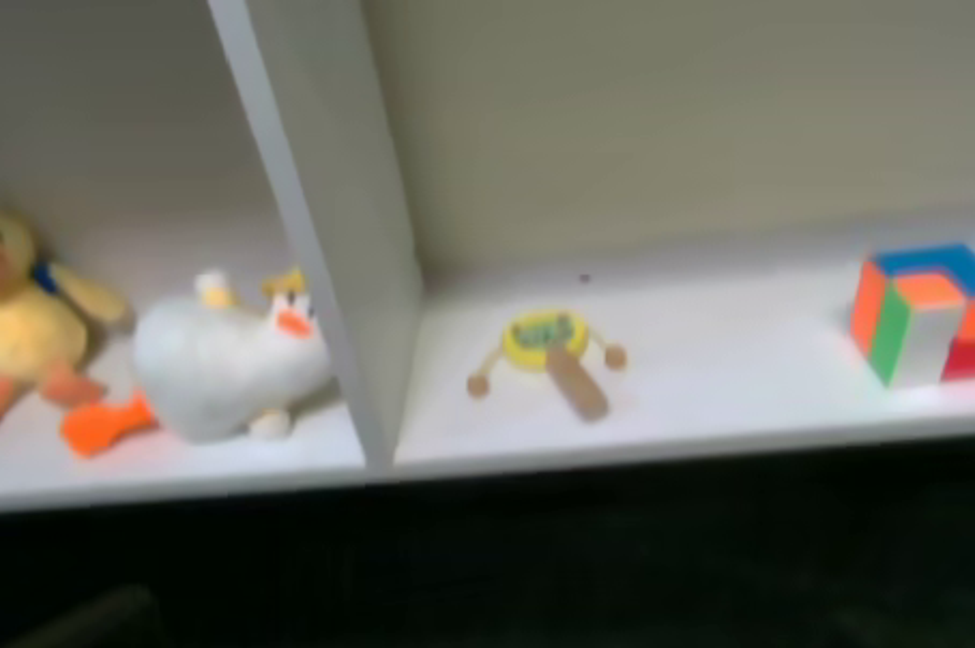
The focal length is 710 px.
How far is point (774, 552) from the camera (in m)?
0.402
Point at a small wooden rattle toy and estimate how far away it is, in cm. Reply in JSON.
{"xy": [548, 335], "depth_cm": 41.4}
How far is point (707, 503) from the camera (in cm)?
43.2
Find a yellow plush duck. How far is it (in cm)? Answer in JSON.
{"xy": [3, 303], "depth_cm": 42.4}
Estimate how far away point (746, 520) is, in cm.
42.0
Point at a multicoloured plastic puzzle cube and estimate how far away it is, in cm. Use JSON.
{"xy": [935, 299], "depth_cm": 32.9}
